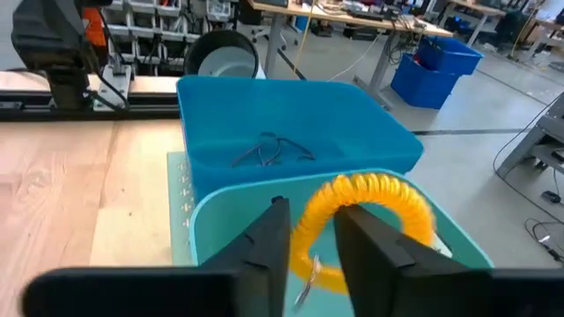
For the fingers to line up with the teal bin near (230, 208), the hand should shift 4.2 cm left.
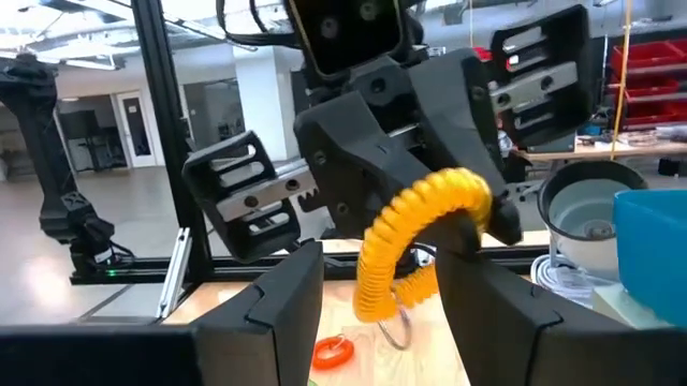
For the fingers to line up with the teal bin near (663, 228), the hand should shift 17.8 cm right.
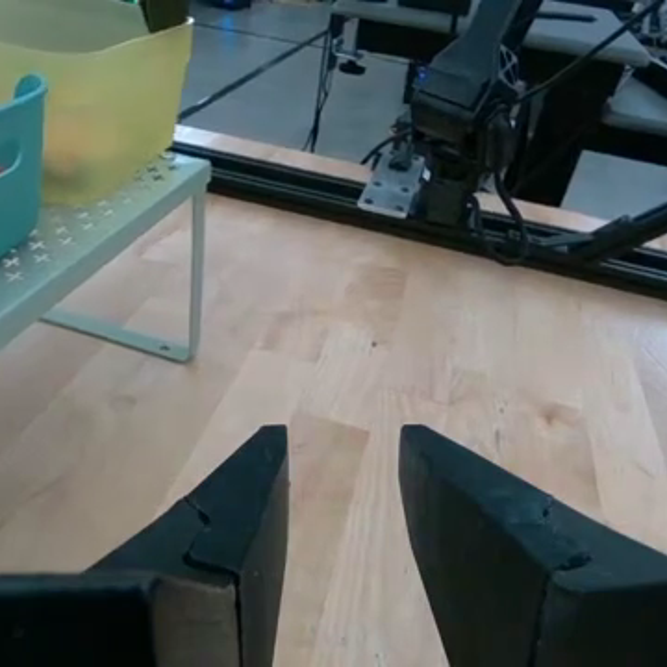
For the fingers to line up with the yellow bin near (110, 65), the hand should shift 8.8 cm left.
